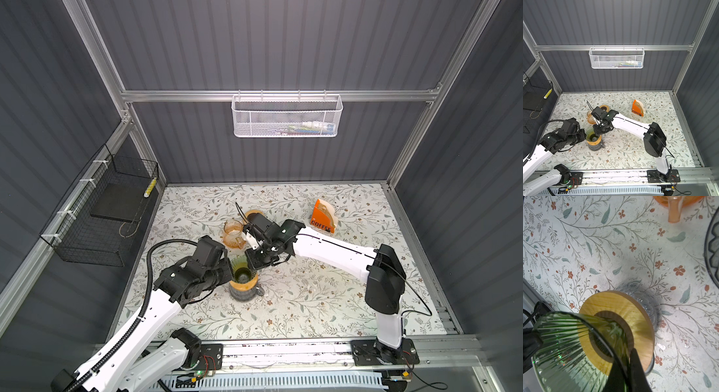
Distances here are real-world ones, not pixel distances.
**Say how far the point at <622, 271> is from the point at <587, 216>.**
The vector from the point at <622, 271> to the point at <587, 216> has a length of 13.8 centimetres.

**Say how far the point at <607, 274> is from the point at <571, 228>.**
The vector from the point at <607, 274> to the point at <571, 228> has a length of 14.1 centimetres.

**Say how far the point at <564, 273> is from the point at <661, 384>.**
The vector from the point at <564, 273> to the point at <661, 384> has a length of 33.6 centimetres.

**Give me the range from the camera to the point at <564, 273>.**
In camera coordinates, the point at <564, 273> has a depth of 30.3 centimetres.

**How far away does the point at <587, 216> sit from the point where this was shot?**
The point at <587, 216> lies at roughly 24.1 centimetres from the camera.

**Estimate the camera's range to the point at <603, 375>.**
From where the picture was taken, the point at <603, 375> is about 13.5 centimetres away.

